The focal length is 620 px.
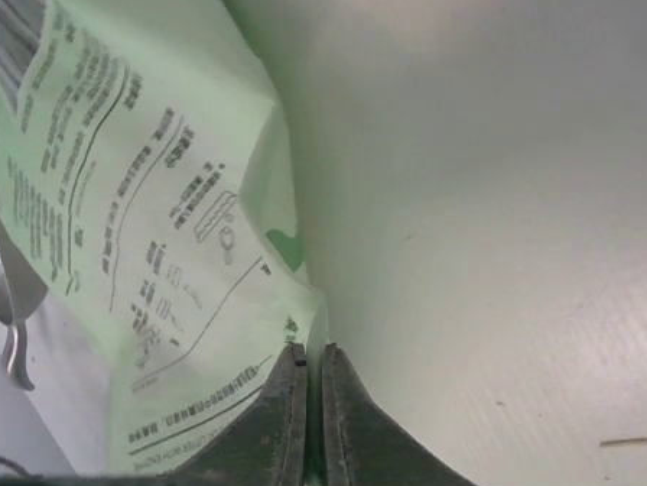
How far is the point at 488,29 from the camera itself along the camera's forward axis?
0.485ft

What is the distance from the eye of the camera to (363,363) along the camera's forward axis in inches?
9.45

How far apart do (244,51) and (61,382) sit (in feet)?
1.686

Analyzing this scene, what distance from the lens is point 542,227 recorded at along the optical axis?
0.526ft

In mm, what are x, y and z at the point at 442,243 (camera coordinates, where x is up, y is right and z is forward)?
(0, 35, 186)

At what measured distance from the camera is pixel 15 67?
23.6 centimetres

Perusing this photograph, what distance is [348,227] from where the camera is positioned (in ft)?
0.696

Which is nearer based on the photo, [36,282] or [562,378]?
[562,378]

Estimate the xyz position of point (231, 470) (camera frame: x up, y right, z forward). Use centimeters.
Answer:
(-2.8, -1.1, 7.6)

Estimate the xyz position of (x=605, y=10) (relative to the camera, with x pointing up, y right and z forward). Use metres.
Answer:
(0.047, 0.057, 0.129)

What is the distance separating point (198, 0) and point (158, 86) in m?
0.030

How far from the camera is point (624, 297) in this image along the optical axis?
0.152 metres

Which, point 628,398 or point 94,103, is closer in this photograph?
point 628,398

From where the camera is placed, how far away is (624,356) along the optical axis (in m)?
0.158

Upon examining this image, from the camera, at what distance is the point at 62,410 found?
26.08 inches

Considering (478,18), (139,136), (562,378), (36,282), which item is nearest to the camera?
(478,18)

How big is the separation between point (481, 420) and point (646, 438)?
0.055 meters

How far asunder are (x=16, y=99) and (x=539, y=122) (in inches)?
7.72

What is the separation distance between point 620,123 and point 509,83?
27mm

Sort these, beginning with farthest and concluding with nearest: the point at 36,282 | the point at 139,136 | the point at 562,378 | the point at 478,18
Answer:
the point at 36,282, the point at 139,136, the point at 562,378, the point at 478,18

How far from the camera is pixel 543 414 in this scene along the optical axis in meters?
0.186

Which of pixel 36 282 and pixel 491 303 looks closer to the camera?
pixel 491 303

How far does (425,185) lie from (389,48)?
39 mm
